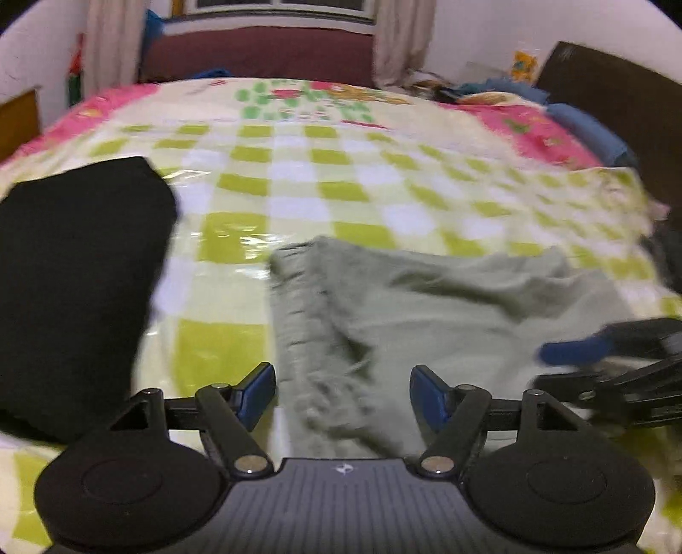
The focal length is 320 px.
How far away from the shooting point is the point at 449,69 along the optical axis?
1827 millimetres

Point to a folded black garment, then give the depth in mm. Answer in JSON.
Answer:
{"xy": [73, 277], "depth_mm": 143}

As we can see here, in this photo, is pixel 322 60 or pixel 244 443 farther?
pixel 322 60

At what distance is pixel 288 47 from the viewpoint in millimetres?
1527

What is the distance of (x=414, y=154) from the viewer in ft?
1.579

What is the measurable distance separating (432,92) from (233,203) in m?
1.972

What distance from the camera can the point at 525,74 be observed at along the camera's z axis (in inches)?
46.94

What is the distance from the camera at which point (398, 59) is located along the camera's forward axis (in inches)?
64.88

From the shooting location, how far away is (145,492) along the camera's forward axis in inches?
1.73

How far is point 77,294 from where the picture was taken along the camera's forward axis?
0.138 m

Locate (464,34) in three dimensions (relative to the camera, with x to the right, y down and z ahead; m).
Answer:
(0.894, -1.932, 1.625)

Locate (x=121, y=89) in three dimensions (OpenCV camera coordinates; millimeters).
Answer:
(-827, -775, 783)

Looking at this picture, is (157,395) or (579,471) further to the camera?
(157,395)

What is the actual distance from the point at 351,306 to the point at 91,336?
15.3 cm

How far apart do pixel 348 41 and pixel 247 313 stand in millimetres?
2142

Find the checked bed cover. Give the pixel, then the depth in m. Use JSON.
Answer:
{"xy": [299, 179], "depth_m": 0.337}

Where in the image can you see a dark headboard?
(618, 107)

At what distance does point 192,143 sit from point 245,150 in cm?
8.0

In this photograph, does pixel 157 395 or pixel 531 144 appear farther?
pixel 531 144

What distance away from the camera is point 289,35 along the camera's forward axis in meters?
1.484
